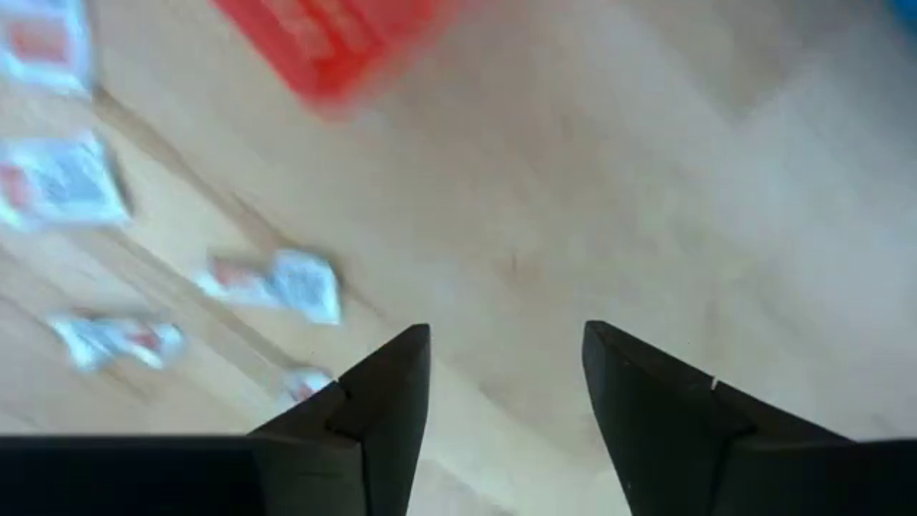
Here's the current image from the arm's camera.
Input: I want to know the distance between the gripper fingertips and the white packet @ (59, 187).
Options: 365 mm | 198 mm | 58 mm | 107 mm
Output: 198 mm
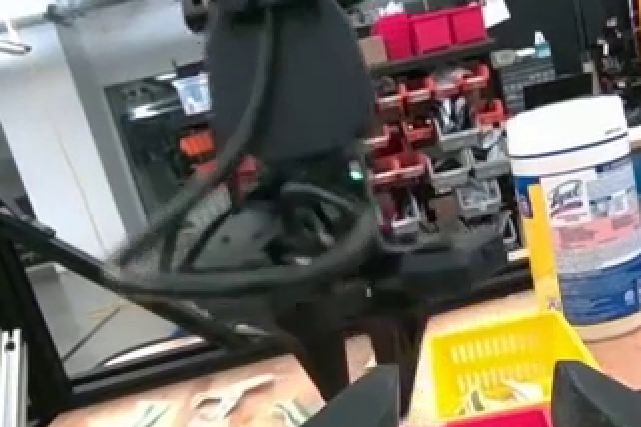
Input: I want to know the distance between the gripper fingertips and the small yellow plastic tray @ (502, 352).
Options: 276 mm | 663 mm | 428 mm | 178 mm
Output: 428 mm
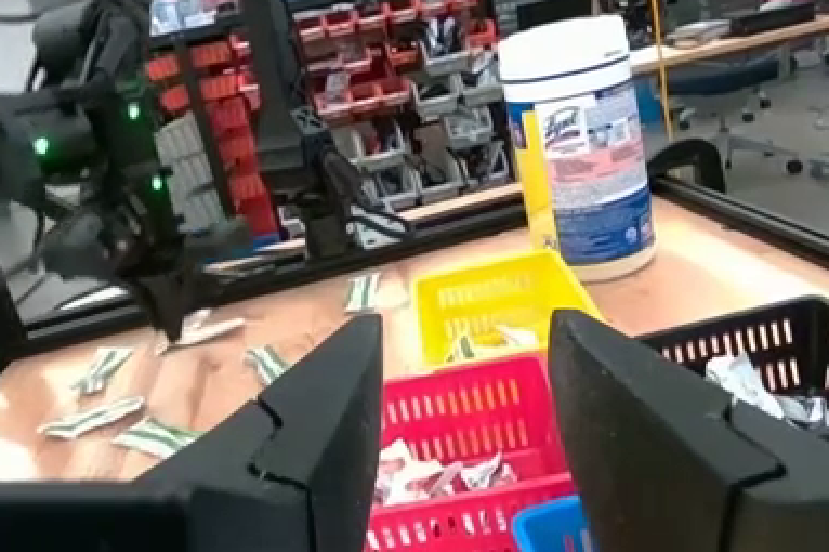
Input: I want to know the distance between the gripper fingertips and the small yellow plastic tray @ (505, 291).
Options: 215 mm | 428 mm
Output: 428 mm
